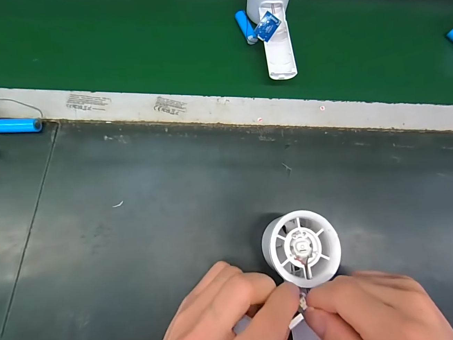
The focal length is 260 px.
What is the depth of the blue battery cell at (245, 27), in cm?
34.9
